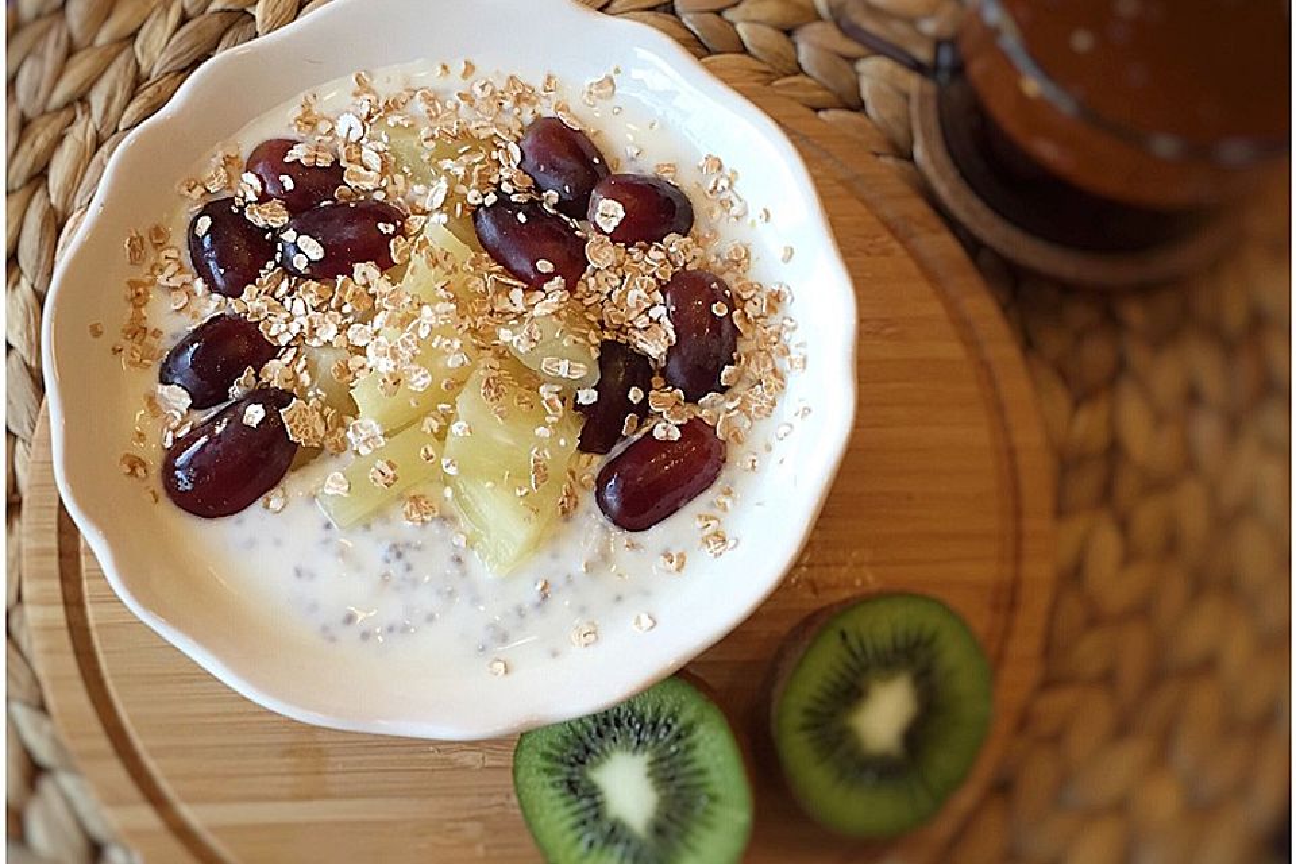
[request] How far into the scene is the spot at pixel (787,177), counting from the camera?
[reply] 387 millimeters
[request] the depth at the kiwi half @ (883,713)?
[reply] 396 millimeters
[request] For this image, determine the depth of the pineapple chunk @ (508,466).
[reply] 368 millimeters
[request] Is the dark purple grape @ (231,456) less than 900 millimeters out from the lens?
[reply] yes
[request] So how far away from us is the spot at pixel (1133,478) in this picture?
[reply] 414 millimeters
